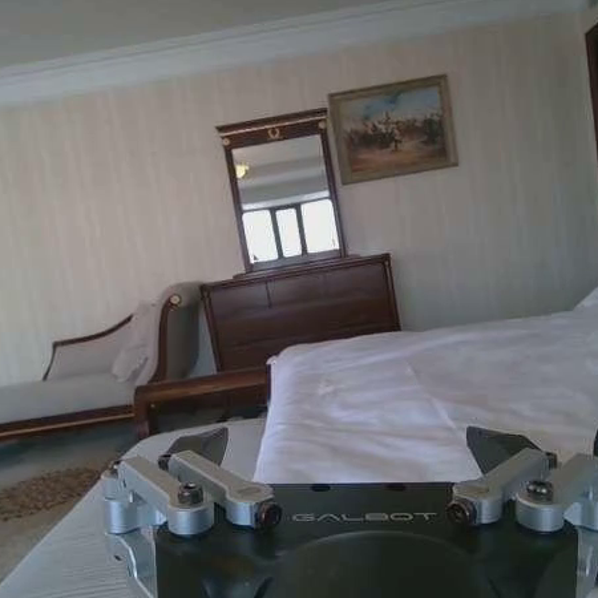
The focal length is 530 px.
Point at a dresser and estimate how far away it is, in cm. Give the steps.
Pixel: (259, 314)
Opposite edges: (209, 329), (393, 292)
Size in pixels = √((393 − 209)² + (329 − 292)²) = 188 px
Physical size ≈ 113.7 cm
Distance from the camera = focal length × physical size / size in pixels = 530 × 113.7 / 188 = 320.5 cm
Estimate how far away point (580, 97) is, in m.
3.496
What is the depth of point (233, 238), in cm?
360.2
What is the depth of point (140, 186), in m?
3.561
